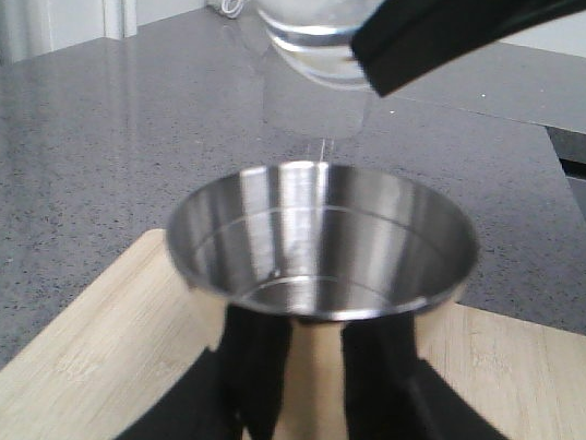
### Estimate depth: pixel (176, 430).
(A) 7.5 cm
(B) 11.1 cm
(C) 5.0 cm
A

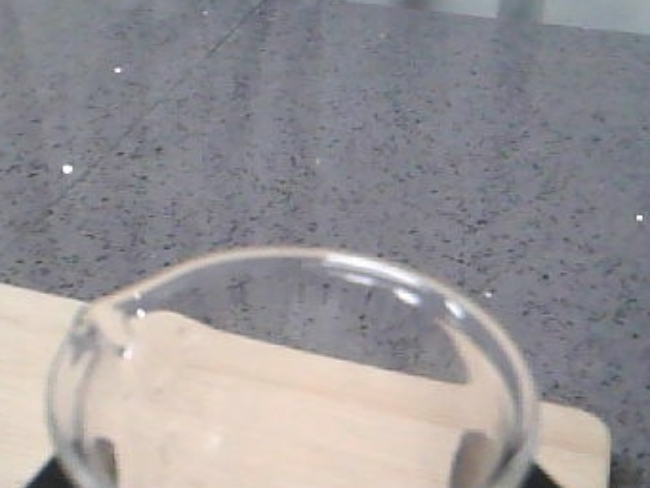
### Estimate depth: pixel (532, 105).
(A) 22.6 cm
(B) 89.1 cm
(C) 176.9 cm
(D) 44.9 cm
D

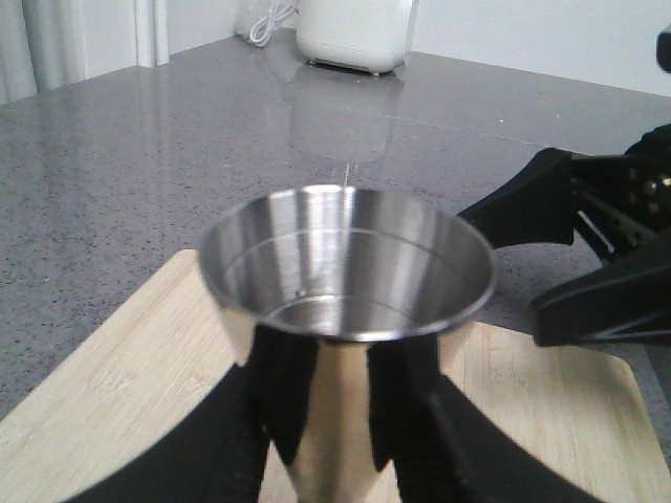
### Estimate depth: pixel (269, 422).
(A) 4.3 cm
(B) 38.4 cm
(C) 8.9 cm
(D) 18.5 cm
C

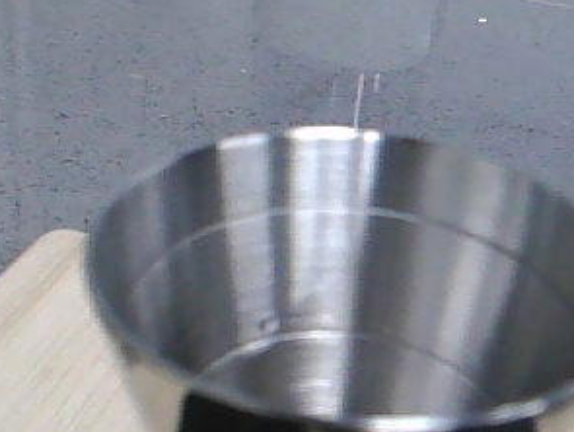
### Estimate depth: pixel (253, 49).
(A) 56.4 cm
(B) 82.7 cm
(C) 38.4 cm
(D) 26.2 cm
A

